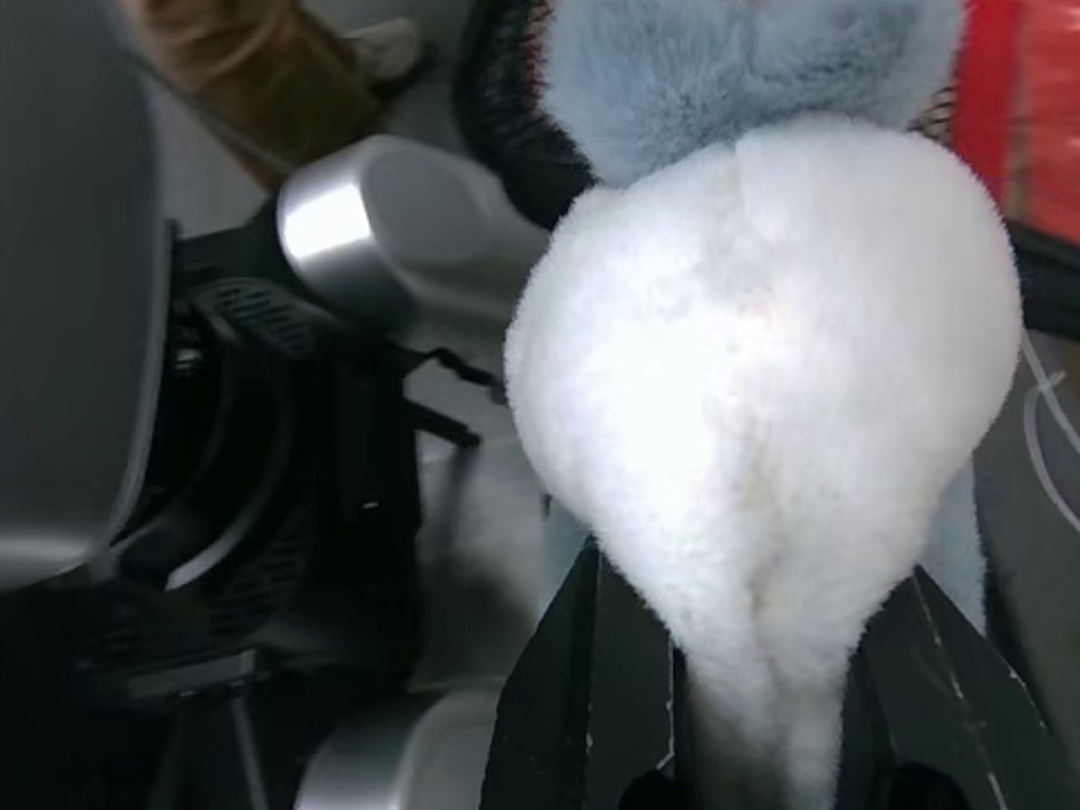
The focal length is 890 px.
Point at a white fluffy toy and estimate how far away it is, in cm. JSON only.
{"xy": [772, 379], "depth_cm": 6.3}
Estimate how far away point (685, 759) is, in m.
0.064
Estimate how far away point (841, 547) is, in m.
0.065
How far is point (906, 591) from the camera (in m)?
0.072
